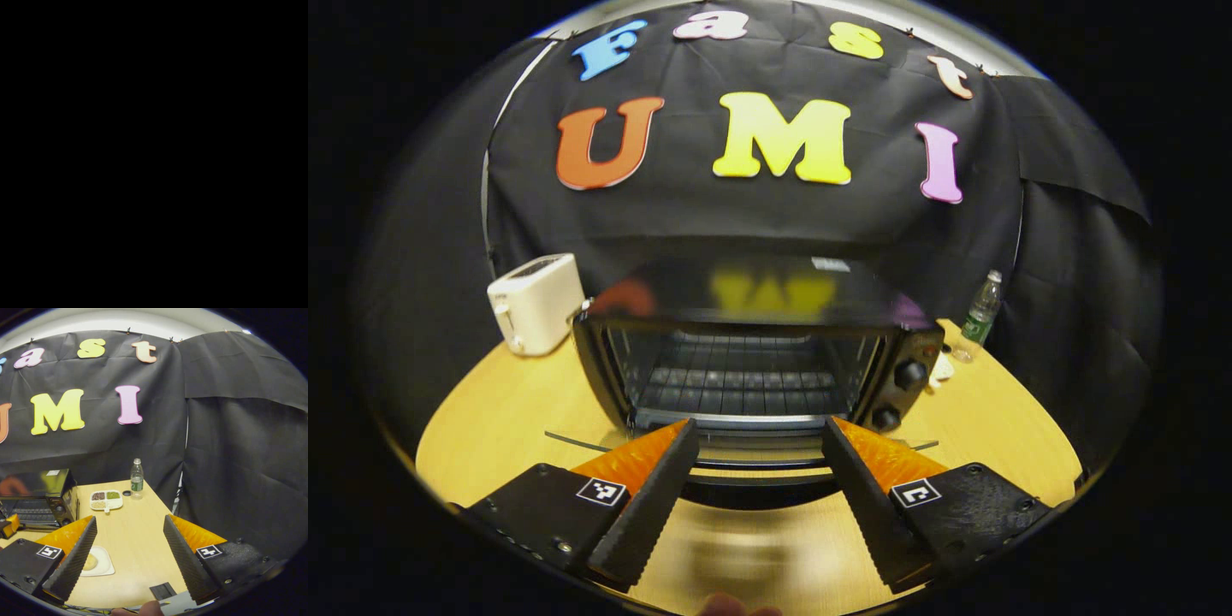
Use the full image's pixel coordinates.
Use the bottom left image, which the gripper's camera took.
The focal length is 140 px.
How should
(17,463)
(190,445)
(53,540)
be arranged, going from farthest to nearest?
(190,445), (17,463), (53,540)

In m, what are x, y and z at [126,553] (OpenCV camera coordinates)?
(-0.070, 0.331, 0.337)

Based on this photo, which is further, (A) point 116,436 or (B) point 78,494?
(A) point 116,436

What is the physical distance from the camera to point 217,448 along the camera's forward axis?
0.785m

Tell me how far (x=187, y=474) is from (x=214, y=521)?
1.520 feet

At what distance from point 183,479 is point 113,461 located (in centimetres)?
59.8

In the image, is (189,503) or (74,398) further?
(189,503)

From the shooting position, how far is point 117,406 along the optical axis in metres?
0.785

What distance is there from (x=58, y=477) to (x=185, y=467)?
0.899 meters

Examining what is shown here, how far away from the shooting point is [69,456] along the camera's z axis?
2.389 ft

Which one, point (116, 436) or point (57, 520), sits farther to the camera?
point (116, 436)

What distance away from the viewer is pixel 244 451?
62.2cm

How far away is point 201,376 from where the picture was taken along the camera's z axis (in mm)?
755

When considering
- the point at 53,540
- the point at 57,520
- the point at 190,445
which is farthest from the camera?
the point at 190,445

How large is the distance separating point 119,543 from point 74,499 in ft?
0.890

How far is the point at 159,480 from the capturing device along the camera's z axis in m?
1.055

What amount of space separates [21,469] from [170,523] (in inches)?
38.01

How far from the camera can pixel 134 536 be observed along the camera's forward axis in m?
0.416

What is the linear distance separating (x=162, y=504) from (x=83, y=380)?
0.947m

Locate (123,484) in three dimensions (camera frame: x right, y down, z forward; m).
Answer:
(-0.168, 0.147, 0.749)

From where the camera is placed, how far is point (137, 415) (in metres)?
0.847

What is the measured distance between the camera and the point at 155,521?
1.627 ft

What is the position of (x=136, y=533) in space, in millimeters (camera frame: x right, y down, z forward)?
(-53, 293, 430)
